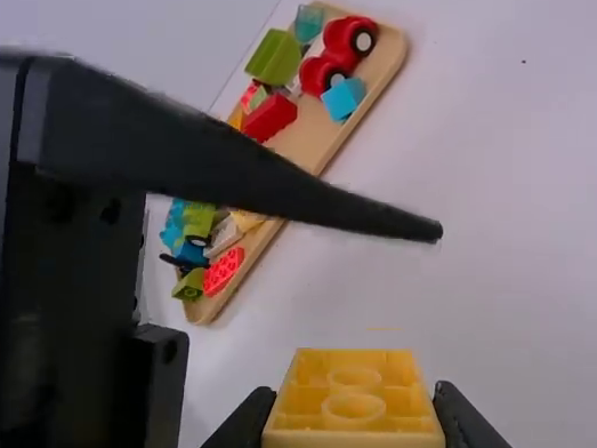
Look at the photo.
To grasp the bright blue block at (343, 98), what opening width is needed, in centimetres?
4 centimetres

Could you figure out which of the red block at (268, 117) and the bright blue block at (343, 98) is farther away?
the red block

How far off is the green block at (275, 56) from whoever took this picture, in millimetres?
514 millimetres

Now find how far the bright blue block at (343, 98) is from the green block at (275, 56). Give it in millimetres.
142 millimetres

